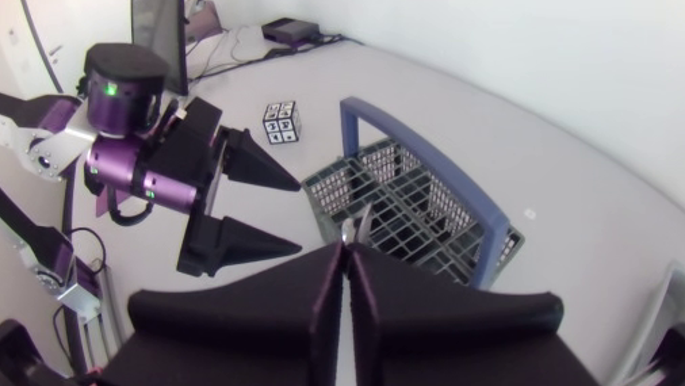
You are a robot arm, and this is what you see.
Not the pixel distance, the real one: how far is the point at (473, 69) from the point at (470, 270) in cm? Answer: 58.6
Not the pixel distance, the real one: how far is the point at (245, 50) from the point at (178, 199) in cm? Answer: 99.1
Not the pixel distance, the real one: how far is the point at (184, 136) from the point at (566, 41) in cm? Answer: 64.5
How far does the point at (370, 167) lie from the point of view of this shot in cm? Answer: 36.8
